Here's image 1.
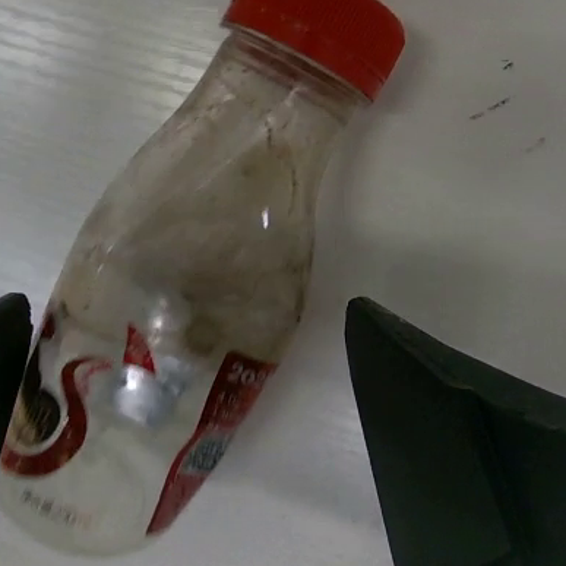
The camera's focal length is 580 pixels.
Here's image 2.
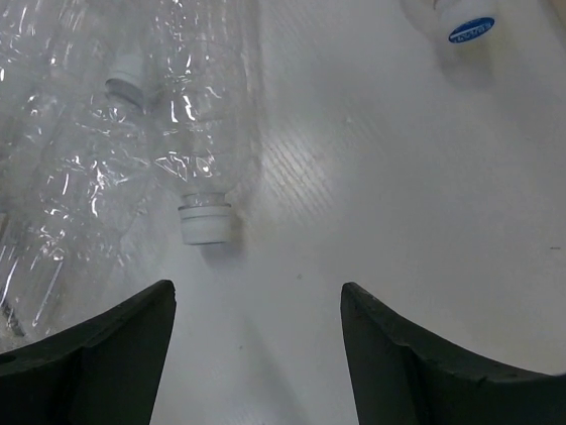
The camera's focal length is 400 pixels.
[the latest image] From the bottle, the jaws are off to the right as seen in the photo.
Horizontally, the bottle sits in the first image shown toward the left.
